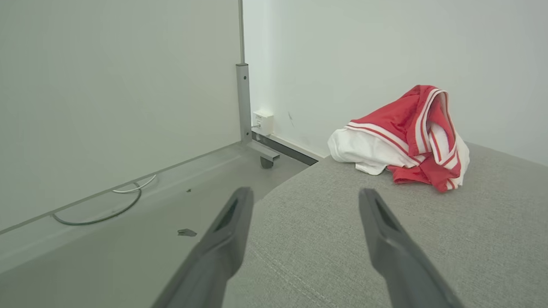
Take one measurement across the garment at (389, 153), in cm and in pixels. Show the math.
True size ≈ 14.1 cm
Edges: (355, 167), (454, 130)
Apparent size = √((454 - 355)² + (167 - 130)²) = 106 px
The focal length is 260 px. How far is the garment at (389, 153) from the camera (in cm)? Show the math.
Depth = focal length · true size / apparent size = 260 · 14.1 / 106 = 34.6 cm
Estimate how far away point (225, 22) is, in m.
0.794
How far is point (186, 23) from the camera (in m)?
0.720
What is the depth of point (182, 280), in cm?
6.7
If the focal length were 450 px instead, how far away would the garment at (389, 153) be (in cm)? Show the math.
Depth = focal length · true size / apparent size = 450 · 14.1 / 106 = 59.9 cm
